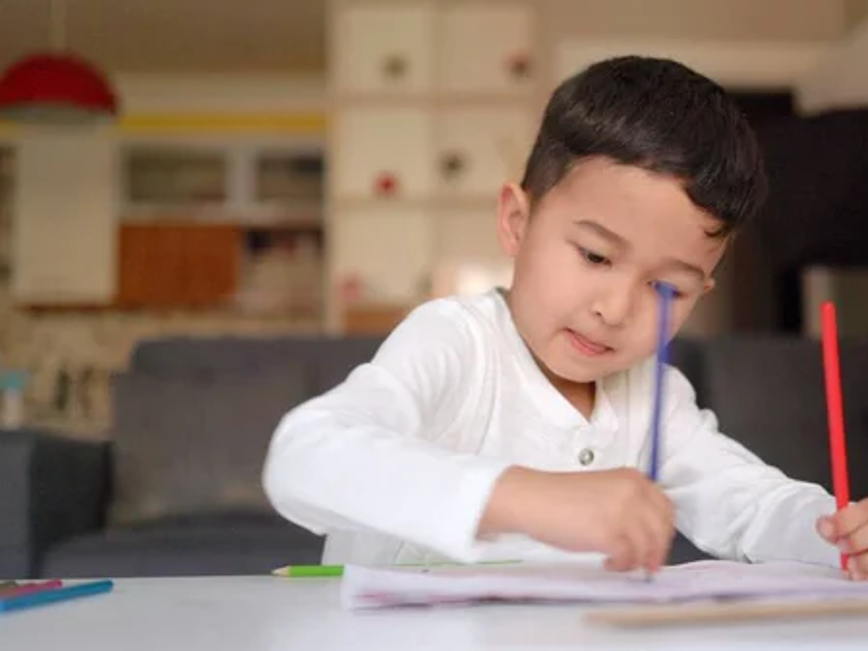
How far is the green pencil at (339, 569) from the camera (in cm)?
75.6
